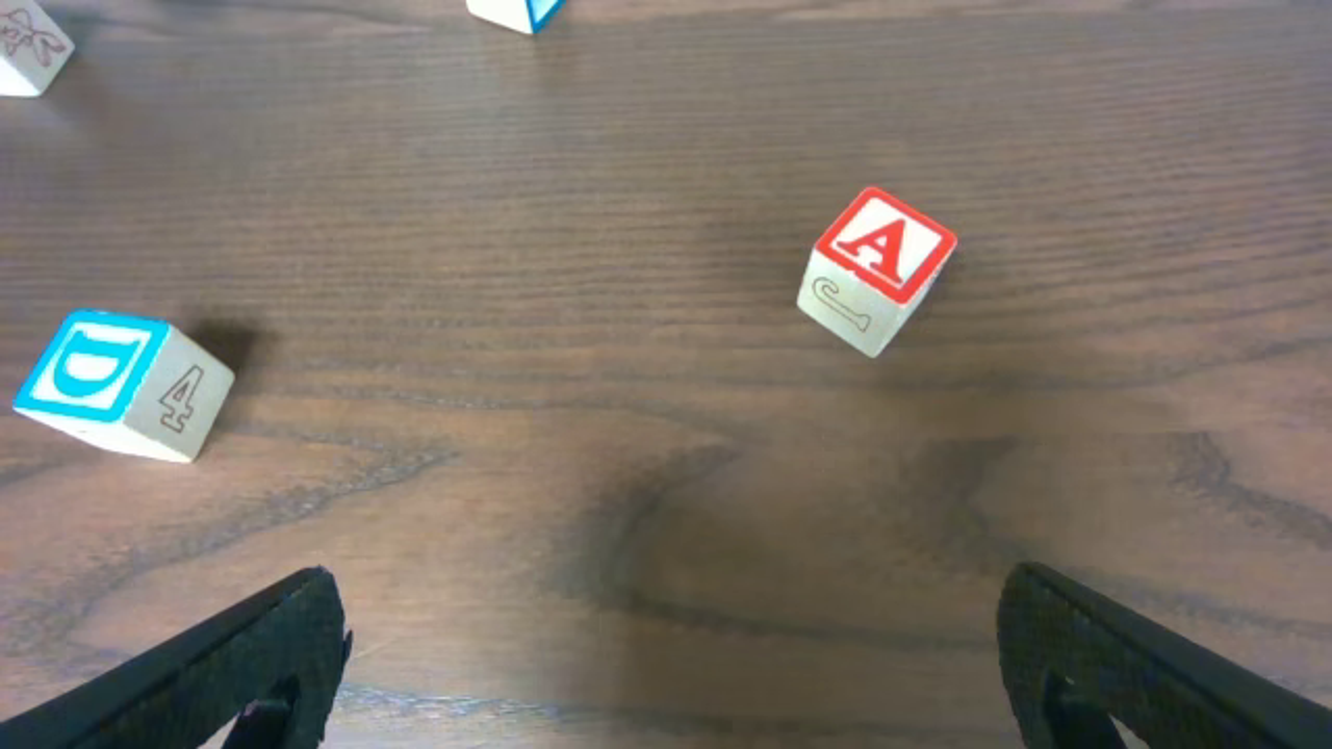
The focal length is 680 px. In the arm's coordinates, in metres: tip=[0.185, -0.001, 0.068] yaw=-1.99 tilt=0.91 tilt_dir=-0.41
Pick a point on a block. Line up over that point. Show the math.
Block: pixel (879, 267)
Spot straight below the gripper: (666, 664)
Error right in the picture ≈ 0.056 m
Error up in the picture ≈ 0.095 m
Picture right, in the arm's axes = (cos(yaw), sin(yaw)) = (cos(-1.99), sin(-1.99)) = (-0.407, -0.913)
Picture up, in the arm's axes = (-sin(yaw), cos(yaw)) = (0.913, -0.407)
Move = error right * picture right + error up * picture up = 0.056 * (-0.407, -0.913) + 0.095 * (0.913, -0.407) = (0.064, -0.090) m
New position = tip + move = (0.185, -0.001) + (0.064, -0.090) = (0.249, -0.091) m
Distance to move = sqrt(0.064^2 + (-0.090)^2) = 0.110 m
Lined up before the move (within 0.02 m)? 0.110 >= 0.02, so no
